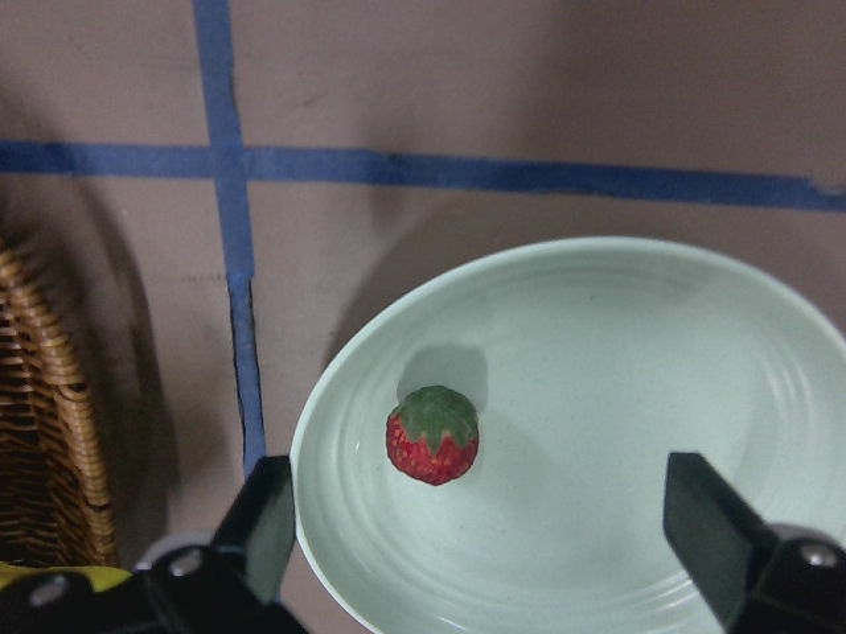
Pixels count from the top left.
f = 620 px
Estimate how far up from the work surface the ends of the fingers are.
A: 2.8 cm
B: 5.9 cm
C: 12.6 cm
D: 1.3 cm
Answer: B
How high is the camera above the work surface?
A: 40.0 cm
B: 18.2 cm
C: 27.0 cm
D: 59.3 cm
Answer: B
